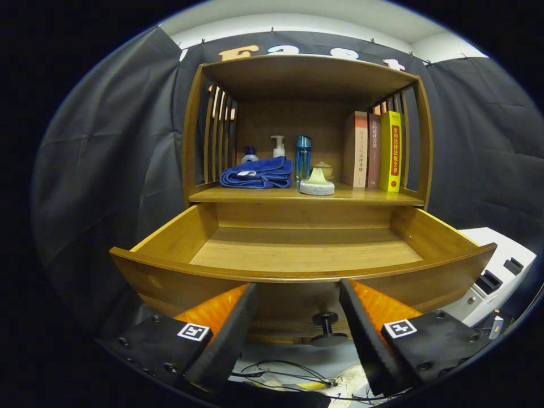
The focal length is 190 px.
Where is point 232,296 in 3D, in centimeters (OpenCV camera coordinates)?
(-3.1, 7.5, 11.6)

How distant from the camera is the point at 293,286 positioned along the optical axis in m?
0.137

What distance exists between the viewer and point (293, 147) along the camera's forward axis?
678 mm

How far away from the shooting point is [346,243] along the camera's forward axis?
1.321 ft

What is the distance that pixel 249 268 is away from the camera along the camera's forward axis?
326 mm

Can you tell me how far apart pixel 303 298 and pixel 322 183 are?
294mm

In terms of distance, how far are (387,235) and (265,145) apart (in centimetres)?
55.6

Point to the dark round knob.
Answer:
(327,329)

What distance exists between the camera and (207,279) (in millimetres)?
145

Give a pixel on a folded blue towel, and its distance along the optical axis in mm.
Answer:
(258, 173), 481 mm

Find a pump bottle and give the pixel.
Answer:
[279,146]

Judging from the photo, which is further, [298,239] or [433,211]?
[433,211]

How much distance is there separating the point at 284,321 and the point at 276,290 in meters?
0.053

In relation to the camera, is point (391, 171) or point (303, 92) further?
point (303, 92)

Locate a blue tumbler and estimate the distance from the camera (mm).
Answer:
[302,157], 635 mm

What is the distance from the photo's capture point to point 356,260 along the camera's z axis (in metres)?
0.331

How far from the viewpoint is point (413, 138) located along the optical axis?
0.791 meters

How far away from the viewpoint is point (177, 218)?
0.315m

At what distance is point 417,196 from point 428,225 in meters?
0.101

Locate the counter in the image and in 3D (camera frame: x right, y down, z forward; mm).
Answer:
(369,196), at (212, -20, 368)

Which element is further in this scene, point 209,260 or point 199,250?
point 199,250

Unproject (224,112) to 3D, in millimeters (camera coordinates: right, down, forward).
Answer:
(-163, -341, 524)
